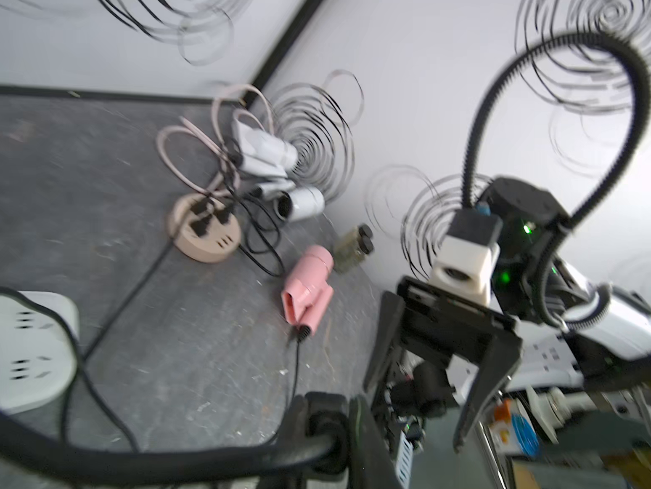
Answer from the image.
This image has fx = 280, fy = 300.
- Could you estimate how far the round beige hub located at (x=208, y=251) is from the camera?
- 442 millimeters.
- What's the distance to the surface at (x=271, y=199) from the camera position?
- 646 millimeters.
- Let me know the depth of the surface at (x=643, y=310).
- 353 millimeters.
